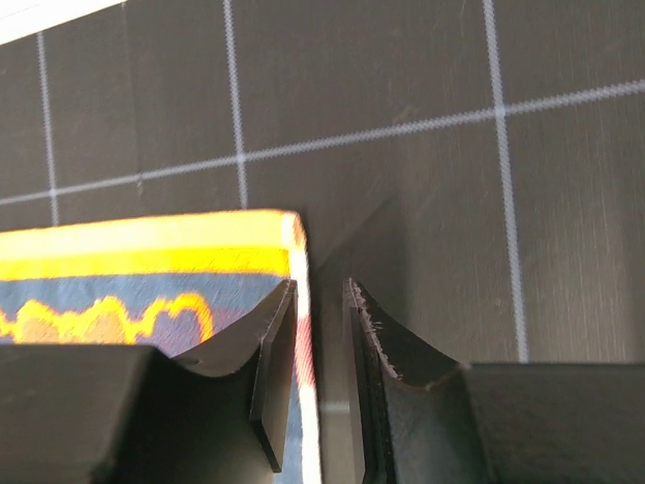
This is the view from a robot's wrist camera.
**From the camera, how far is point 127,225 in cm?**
approx. 18.9 cm

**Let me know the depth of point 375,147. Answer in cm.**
approx. 15.7 cm

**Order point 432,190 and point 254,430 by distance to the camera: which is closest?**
point 254,430

